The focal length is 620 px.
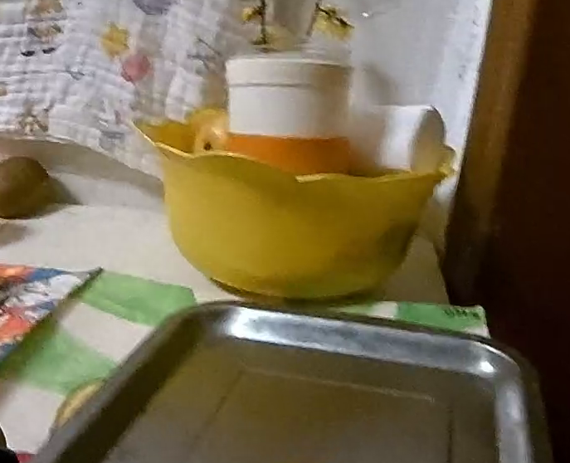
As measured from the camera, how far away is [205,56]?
1.597 ft

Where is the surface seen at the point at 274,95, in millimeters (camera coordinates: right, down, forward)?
(-7, -84, 375)

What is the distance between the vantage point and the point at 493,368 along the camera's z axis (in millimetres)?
313

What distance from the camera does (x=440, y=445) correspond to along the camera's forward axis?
26.1 cm

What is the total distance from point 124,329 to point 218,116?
214 millimetres

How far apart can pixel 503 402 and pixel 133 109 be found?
14.70 inches

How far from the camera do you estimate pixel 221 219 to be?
364 millimetres

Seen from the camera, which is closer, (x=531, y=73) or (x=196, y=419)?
(x=196, y=419)

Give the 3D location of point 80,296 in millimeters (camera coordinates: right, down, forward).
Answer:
(-127, 37, 370)

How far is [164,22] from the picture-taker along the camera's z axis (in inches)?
18.99

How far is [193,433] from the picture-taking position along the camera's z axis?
10.29 inches

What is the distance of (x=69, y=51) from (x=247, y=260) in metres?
0.275

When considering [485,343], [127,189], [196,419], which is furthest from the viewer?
[127,189]

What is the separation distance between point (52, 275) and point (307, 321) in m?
0.185

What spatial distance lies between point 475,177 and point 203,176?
190 millimetres

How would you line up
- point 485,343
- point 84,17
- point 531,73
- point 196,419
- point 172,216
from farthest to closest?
1. point 84,17
2. point 172,216
3. point 531,73
4. point 485,343
5. point 196,419

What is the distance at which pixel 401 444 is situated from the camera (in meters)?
0.263

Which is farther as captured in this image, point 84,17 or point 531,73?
point 84,17

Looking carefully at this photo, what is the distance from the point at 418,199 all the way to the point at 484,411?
5.31 inches

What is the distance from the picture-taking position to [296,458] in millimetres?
249

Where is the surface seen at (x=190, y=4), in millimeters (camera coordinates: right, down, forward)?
(-75, -186, 474)

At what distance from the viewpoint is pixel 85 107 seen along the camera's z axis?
0.512 m

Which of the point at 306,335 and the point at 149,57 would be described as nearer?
the point at 306,335
